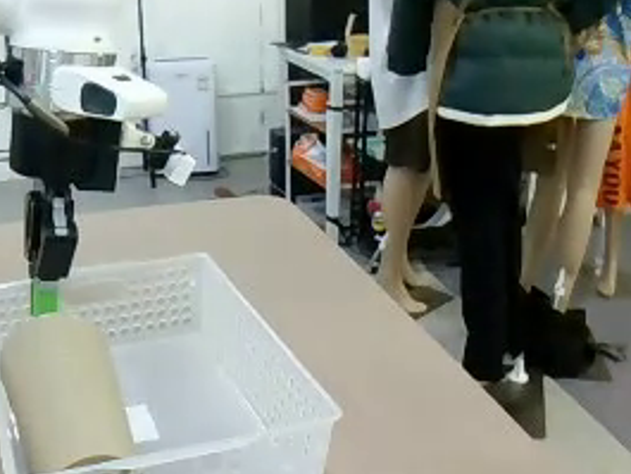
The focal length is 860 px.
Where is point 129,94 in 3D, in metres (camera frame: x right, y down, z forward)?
(-0.135, -0.108, 0.628)

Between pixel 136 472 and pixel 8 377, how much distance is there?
147 mm

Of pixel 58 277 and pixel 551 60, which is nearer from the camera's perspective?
pixel 58 277

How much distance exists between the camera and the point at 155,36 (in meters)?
4.031

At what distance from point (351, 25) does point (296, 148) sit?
0.596 metres

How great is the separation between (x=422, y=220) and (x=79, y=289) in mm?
2637

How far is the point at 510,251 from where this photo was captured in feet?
7.321

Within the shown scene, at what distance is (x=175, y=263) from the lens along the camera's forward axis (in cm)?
74.6

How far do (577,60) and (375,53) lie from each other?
612 millimetres

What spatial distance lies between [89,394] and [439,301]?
2.366 metres

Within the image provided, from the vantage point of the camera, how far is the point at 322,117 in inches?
128.98

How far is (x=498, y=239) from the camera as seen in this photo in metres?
2.200

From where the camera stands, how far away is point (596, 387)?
7.748 feet

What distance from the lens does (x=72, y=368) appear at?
55.6 centimetres

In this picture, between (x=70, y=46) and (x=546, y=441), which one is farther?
(x=546, y=441)

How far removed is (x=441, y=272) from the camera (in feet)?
10.093

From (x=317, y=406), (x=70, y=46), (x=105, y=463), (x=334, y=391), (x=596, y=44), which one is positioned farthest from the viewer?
(x=596, y=44)

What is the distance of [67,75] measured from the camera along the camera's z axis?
61.8cm

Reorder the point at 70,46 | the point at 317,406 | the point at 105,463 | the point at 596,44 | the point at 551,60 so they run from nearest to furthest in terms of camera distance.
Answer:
the point at 105,463
the point at 317,406
the point at 70,46
the point at 551,60
the point at 596,44

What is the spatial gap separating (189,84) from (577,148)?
221.3 centimetres

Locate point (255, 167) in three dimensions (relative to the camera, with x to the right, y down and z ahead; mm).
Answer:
(-291, -345, 4301)

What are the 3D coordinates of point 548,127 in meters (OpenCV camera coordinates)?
(0.625, -0.297, 2.249)

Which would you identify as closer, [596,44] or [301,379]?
[301,379]
